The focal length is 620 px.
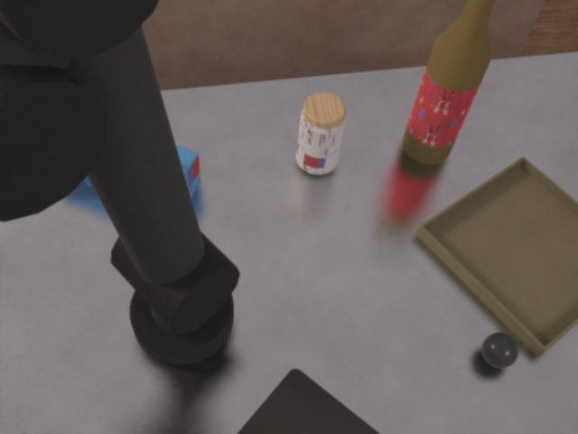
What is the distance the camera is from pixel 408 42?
1231 mm

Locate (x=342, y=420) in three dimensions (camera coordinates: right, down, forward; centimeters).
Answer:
(6.1, 23.0, 69.4)

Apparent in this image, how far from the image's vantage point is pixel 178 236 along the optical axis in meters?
0.545

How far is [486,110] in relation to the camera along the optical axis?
1006mm

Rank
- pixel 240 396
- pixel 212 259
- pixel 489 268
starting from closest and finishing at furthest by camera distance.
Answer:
pixel 212 259 < pixel 240 396 < pixel 489 268

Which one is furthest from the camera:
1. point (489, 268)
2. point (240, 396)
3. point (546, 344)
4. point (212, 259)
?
point (489, 268)

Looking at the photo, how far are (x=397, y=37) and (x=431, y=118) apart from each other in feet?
1.359

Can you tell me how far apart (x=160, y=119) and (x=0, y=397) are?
44.5 cm

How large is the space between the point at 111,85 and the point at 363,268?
520 millimetres

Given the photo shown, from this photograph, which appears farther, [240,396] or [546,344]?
[546,344]

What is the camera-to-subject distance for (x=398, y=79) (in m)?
1.034

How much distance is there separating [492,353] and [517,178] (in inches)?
12.24

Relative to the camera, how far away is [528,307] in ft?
2.631

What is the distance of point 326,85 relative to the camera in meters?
1.013

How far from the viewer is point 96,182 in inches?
18.10

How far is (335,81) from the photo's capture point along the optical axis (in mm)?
1020

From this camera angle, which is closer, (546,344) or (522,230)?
(546,344)

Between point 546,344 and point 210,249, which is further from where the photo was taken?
point 546,344

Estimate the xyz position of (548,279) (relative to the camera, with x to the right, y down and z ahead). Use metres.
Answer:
(0.350, 0.084, 0.828)

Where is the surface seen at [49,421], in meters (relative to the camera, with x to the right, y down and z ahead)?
(-0.266, 0.227, 0.682)

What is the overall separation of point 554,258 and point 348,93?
0.406m

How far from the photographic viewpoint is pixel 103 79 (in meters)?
0.361

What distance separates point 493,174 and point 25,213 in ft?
2.413
